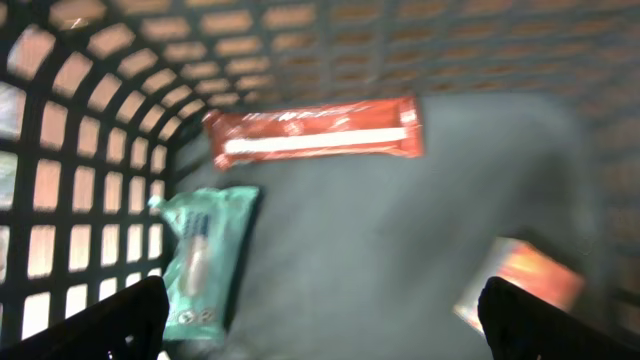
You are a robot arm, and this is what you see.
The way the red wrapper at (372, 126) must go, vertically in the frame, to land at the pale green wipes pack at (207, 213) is down.
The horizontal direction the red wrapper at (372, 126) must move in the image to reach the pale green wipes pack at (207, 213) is left.
